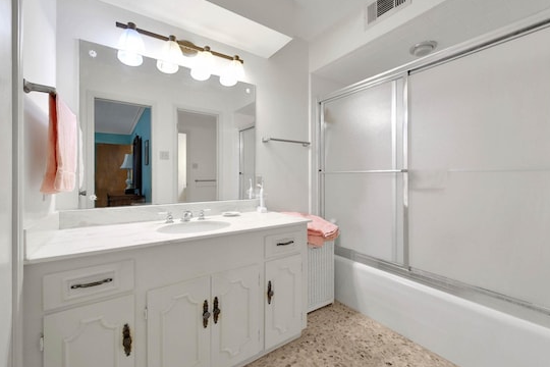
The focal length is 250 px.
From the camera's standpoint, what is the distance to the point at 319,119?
2.36 m

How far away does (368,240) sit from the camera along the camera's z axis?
2006 mm

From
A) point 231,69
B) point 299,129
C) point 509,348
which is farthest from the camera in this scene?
point 299,129

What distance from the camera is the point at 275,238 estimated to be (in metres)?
1.48

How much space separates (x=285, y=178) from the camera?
7.26 feet

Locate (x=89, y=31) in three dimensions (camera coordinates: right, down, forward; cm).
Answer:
(-104, -86, 142)

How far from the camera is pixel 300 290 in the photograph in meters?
1.61

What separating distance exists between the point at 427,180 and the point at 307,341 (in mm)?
1315

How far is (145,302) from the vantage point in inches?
43.2

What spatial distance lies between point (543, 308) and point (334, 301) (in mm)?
1320

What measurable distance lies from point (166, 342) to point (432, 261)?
1585 mm

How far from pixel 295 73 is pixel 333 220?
1.39 meters

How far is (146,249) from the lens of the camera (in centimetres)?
109

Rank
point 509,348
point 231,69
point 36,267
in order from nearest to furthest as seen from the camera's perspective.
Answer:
point 36,267 < point 509,348 < point 231,69

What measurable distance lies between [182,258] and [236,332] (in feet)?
1.74

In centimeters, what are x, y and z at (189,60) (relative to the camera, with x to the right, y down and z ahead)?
(-58, -85, 172)

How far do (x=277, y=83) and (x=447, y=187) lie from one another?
1.52 metres

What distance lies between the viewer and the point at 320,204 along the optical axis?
2374 mm

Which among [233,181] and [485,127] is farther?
[233,181]

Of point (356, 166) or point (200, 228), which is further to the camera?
point (356, 166)

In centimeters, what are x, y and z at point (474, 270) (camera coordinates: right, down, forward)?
(115, 50, 139)

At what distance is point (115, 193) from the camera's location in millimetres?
1502
